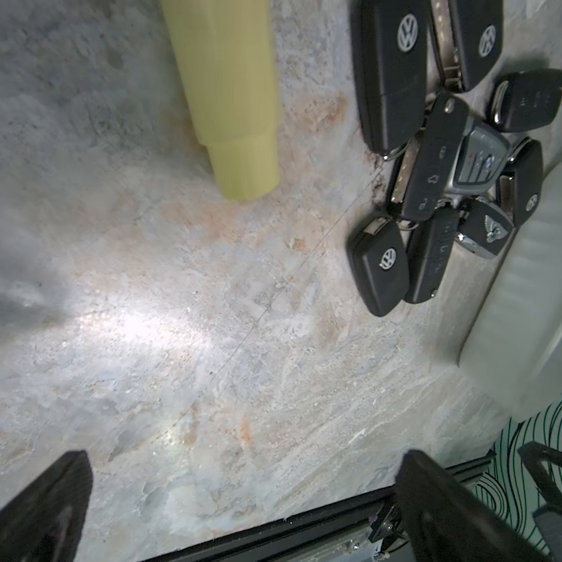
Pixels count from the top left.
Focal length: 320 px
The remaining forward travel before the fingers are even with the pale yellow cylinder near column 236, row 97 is 0.049 meters.
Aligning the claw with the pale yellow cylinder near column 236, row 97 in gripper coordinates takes 0.001 meters left and 0.093 meters up.
